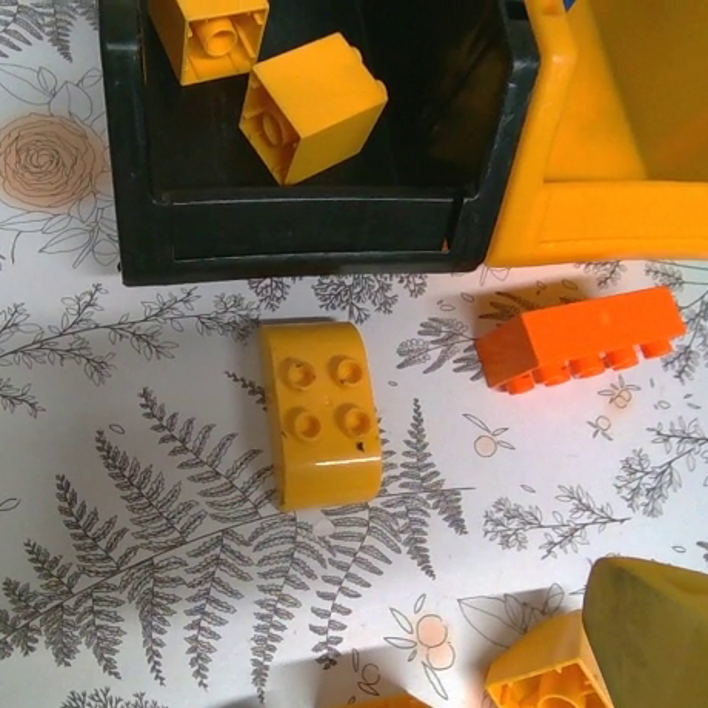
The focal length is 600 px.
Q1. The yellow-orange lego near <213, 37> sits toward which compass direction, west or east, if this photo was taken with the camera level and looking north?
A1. West

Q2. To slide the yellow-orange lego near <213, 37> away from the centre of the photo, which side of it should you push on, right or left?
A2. Right

